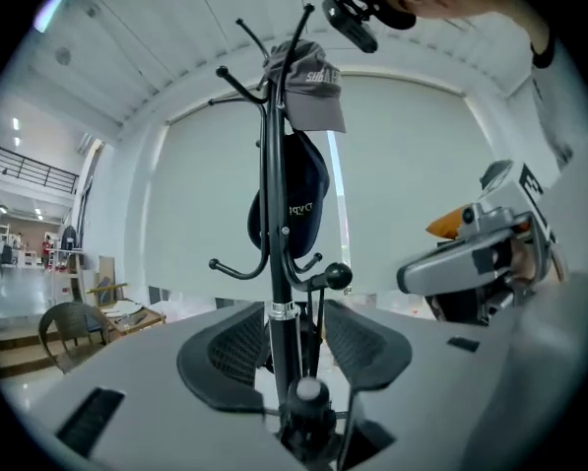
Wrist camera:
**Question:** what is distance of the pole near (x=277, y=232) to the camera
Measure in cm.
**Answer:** 21.5 centimeters

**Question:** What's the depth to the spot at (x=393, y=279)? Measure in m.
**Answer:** 0.735 meters

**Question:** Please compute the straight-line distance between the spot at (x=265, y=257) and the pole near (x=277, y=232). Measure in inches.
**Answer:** 1.8 inches

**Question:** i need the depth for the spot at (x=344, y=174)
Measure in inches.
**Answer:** 32.9 inches

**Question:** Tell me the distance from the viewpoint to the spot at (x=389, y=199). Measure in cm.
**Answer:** 77.7 centimeters

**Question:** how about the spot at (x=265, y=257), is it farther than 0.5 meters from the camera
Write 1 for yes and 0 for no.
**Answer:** 0

